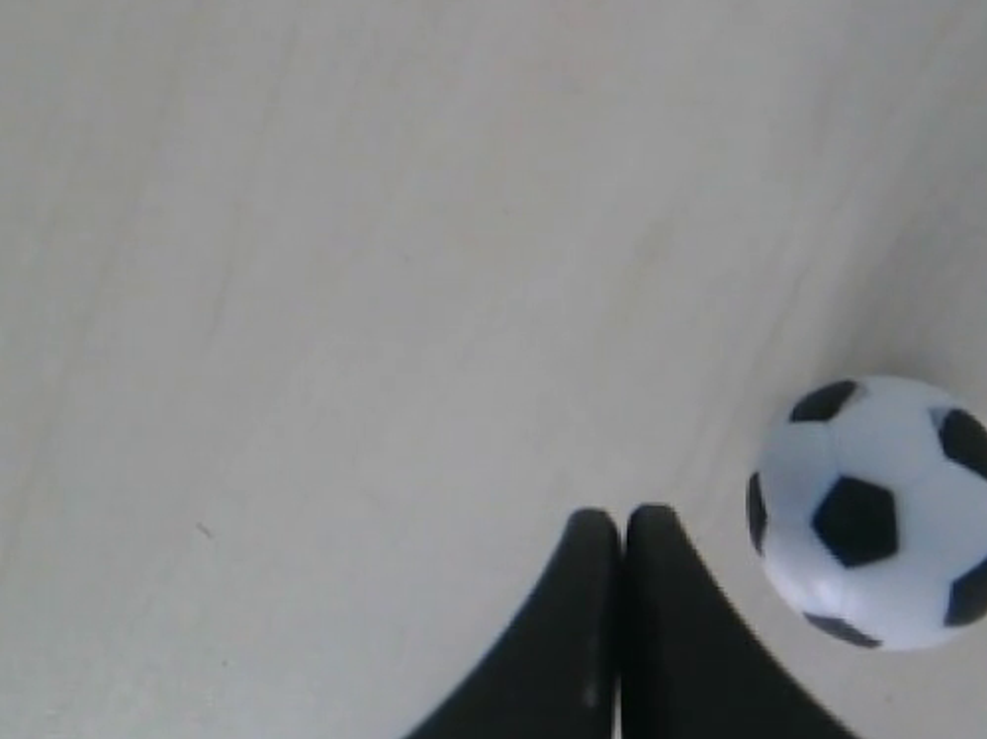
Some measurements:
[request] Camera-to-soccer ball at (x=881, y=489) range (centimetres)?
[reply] 11.5
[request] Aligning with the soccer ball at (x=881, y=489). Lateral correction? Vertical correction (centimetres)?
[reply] right by 3.0; up by 1.3
